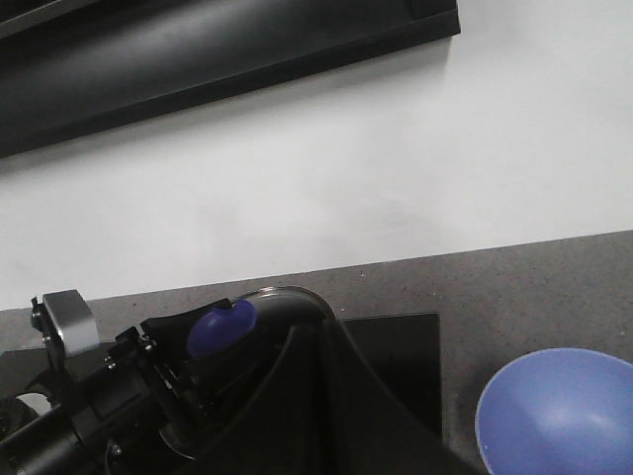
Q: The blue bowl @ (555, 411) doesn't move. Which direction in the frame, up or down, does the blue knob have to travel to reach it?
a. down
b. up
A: a
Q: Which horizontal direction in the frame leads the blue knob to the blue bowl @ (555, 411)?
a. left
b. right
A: b
